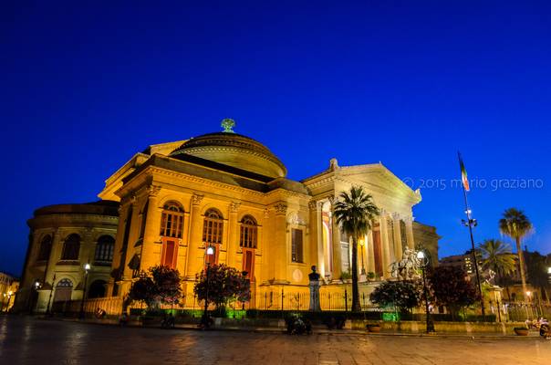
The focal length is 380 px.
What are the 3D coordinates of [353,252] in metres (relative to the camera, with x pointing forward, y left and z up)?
(29.55, -6.06, -5.43)

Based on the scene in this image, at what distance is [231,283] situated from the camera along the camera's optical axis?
2573cm

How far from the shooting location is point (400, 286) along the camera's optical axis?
2577cm

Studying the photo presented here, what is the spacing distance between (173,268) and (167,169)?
329 inches

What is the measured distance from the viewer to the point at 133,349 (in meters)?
10.7

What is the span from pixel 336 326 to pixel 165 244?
1506 centimetres

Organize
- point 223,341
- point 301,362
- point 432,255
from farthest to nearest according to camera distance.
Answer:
1. point 432,255
2. point 223,341
3. point 301,362

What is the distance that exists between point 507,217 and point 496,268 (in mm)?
10533

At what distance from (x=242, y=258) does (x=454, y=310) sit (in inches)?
713

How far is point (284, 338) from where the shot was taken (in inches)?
625

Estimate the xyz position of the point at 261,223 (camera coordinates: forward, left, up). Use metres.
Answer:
(38.47, 1.43, -4.11)

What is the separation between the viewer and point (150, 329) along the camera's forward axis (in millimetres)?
19703

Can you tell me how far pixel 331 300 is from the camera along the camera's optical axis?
3384cm

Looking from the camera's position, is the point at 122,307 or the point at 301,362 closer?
the point at 301,362

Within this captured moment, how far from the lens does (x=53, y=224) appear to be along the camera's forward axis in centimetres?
4131

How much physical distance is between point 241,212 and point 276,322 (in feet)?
51.1

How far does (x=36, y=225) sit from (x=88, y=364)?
41.3 m

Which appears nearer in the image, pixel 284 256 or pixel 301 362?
pixel 301 362

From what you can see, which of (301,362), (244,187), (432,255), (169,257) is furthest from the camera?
(432,255)

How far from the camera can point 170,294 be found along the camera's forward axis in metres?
25.2

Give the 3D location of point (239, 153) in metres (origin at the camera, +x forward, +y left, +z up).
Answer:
(48.28, 4.58, 3.65)

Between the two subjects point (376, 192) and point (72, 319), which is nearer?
point (72, 319)

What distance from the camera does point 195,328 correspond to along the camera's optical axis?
71.5 feet
